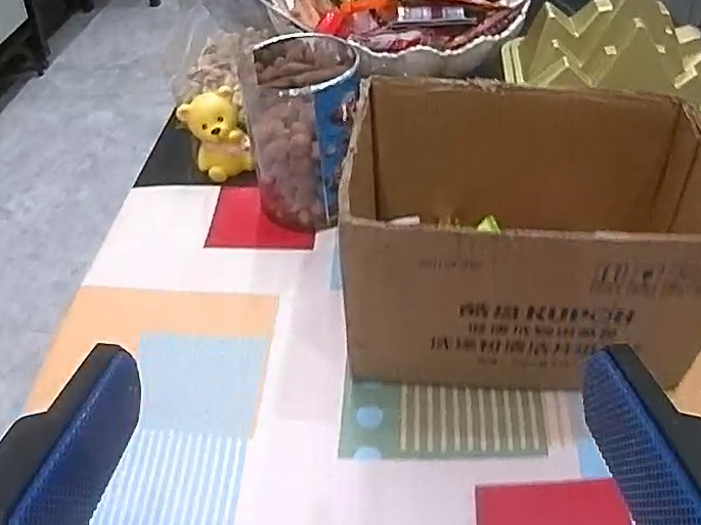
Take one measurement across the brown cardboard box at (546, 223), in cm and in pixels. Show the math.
Real span ≈ 19.8 cm
Endpoints: (539, 387), (553, 89)
Apparent span = sqrt((553 - 539)^2 + (387 - 89)^2) = 298 px
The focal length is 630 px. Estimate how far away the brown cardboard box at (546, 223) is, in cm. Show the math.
Depth = focal length * real span / apparent span = 630 * 19.8 / 298 = 41.9 cm
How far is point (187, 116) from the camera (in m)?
0.561
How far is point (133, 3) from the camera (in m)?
2.063
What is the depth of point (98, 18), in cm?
198.9
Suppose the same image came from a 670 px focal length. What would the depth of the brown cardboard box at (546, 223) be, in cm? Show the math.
Depth = focal length * real span / apparent span = 670 * 19.8 / 298 = 44.5 cm
